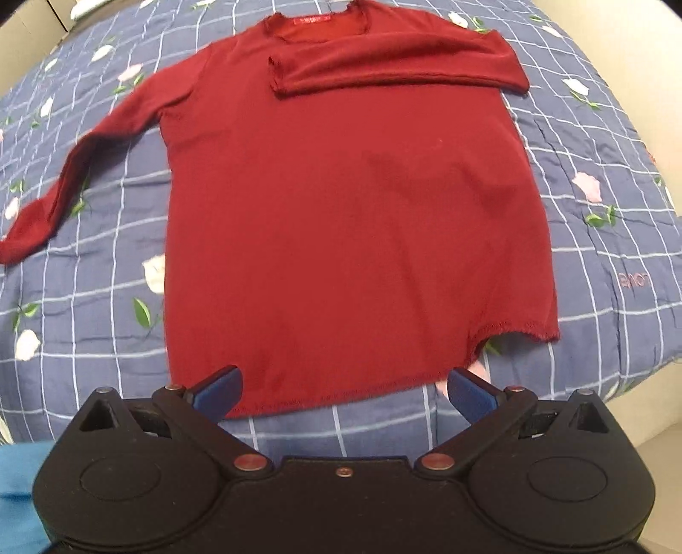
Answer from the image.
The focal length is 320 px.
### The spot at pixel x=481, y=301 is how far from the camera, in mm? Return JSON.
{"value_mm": 239}

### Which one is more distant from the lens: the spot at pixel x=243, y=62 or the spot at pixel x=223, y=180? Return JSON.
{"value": "spot at pixel x=243, y=62"}

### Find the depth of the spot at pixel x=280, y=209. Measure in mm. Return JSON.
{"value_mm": 266}

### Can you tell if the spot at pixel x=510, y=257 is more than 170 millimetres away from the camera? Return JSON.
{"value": true}

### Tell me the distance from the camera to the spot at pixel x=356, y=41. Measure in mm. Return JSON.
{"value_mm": 308}

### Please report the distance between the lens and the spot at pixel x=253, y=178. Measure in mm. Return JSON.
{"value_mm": 275}

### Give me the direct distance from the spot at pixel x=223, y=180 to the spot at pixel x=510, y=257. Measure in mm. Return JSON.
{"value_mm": 272}

